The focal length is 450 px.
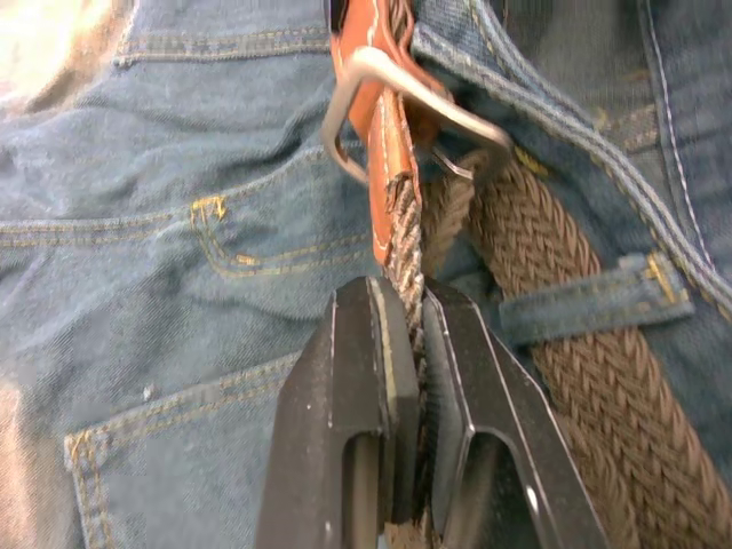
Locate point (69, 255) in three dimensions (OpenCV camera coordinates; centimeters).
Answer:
(-11.0, -0.6, 16.6)

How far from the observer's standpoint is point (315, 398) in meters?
0.061

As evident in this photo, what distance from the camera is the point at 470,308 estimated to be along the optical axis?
0.073 metres

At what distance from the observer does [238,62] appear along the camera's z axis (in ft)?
0.603

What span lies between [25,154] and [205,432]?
0.471 ft

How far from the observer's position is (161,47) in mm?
190

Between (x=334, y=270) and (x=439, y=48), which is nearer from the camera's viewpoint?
(x=439, y=48)

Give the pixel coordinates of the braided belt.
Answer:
(578, 379)

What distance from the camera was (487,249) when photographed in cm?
12.0

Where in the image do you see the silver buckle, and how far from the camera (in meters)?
(411, 81), 0.086 meters

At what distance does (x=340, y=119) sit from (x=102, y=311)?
10.8 cm

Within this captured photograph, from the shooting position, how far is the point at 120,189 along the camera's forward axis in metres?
0.171

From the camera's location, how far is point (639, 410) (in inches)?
3.62

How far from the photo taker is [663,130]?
4.67 inches

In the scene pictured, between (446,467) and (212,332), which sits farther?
(212,332)

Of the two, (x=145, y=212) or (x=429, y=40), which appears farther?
(x=145, y=212)

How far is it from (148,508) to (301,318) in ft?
0.249

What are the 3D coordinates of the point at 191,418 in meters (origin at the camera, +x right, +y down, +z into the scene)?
(-0.055, 0.046, 0.140)

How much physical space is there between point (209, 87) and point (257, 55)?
2.4cm
